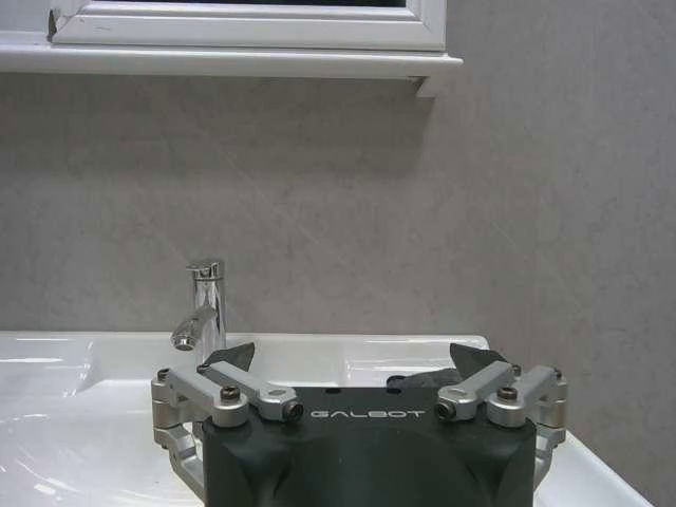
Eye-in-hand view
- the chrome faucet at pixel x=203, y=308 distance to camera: 0.545 m
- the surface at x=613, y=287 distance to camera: 0.650 m
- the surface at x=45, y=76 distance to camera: 0.608 m
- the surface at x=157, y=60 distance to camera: 0.501 m
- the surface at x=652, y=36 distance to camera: 0.618 m
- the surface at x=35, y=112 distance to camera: 0.612 m
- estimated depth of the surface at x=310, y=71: 0.515 m
